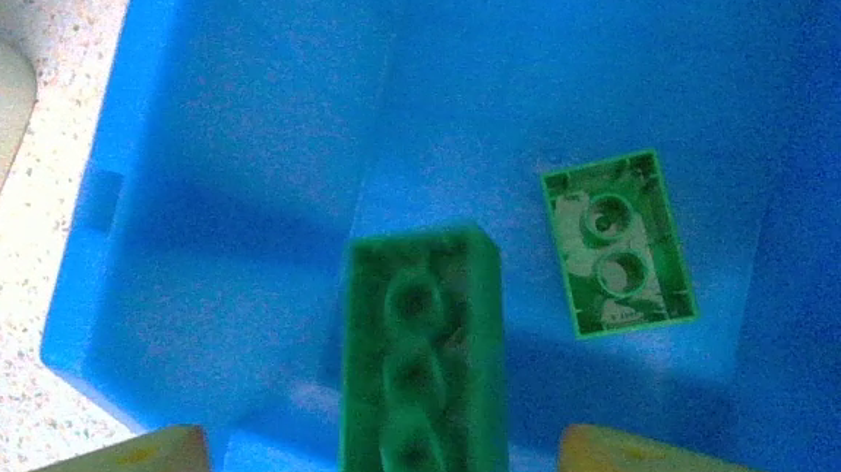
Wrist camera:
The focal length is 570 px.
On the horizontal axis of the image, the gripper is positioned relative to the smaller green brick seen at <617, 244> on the left.
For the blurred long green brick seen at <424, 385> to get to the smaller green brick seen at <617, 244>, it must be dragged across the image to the right.
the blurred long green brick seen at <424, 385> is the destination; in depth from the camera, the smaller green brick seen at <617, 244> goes closer
